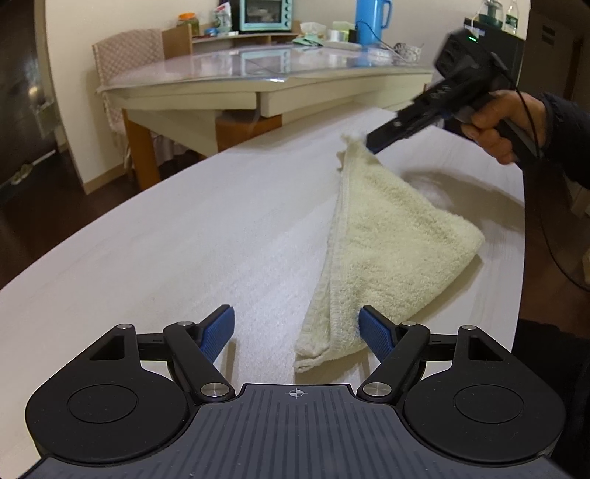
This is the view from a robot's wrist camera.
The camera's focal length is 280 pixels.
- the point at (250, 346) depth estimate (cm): 16.3
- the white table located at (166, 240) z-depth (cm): 23.0
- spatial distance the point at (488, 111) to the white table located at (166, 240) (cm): 34.8
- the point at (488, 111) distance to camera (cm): 21.4
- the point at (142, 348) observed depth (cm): 8.1
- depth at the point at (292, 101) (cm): 40.2
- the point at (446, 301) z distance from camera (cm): 18.8
